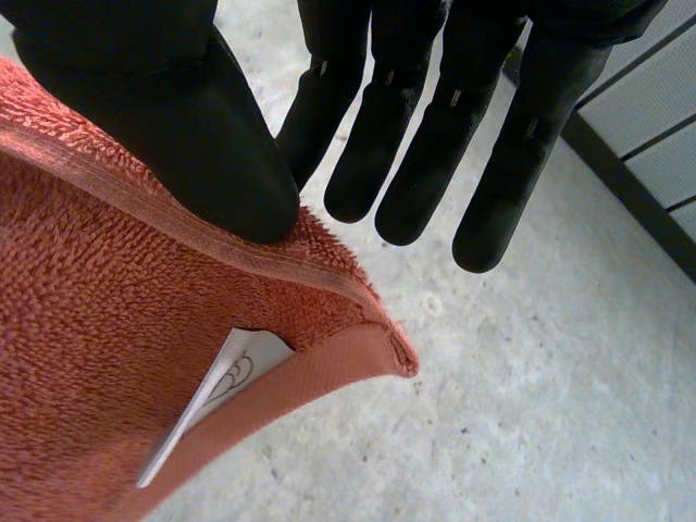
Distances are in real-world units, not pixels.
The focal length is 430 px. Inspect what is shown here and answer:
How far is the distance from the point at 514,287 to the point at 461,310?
179 mm

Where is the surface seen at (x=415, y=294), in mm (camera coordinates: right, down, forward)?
(119, 61, 712)

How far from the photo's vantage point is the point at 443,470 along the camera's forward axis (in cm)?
60.0

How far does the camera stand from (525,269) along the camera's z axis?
0.91 m

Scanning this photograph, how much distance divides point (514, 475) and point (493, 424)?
0.08 meters

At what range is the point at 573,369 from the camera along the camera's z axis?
0.86 m

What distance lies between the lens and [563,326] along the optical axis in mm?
901

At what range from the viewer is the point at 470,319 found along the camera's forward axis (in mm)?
757

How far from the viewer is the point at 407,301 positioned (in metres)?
0.69

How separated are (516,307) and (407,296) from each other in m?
0.28

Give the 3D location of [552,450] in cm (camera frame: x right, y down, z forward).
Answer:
(36.2, 33.6, 73.7)

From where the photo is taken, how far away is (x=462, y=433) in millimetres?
646

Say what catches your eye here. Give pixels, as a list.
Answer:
- towel [110,381]
- white label [219,393]

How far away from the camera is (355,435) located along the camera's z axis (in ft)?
1.80

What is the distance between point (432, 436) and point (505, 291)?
352 millimetres
